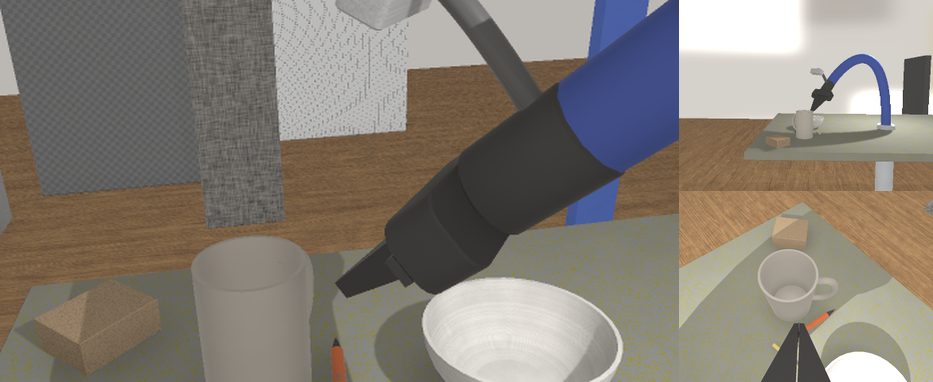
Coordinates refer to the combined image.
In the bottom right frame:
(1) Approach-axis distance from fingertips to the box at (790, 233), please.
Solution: 7.9in
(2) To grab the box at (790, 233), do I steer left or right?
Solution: Left
